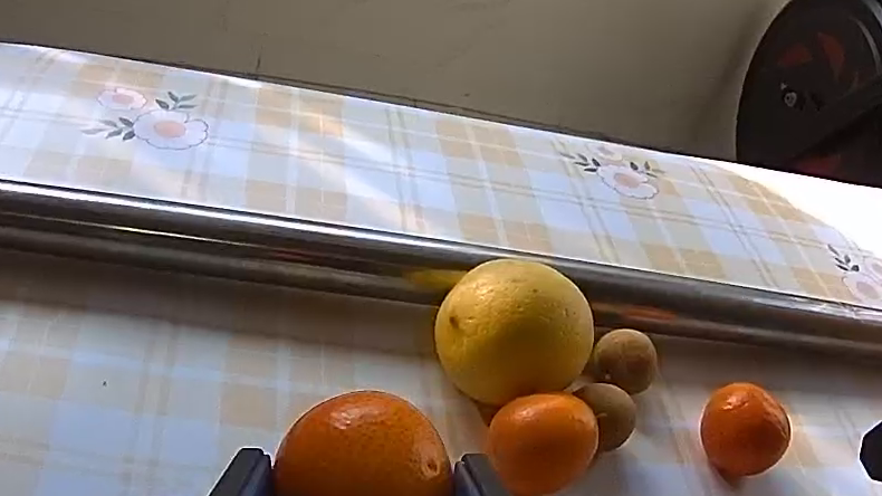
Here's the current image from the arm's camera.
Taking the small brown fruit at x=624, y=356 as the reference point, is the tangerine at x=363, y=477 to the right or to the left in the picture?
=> Left.
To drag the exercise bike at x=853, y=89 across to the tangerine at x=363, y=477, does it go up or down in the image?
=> Down.
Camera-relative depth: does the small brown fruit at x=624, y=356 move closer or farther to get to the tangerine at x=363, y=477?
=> Closer.
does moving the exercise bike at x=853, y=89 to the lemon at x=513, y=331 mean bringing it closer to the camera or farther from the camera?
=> Closer.
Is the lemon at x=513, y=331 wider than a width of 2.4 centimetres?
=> Yep.
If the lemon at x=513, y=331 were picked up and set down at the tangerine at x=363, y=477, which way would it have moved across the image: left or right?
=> Left.
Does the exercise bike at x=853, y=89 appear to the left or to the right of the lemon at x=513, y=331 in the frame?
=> Right.
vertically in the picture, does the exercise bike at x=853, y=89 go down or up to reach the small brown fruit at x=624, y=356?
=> Down.
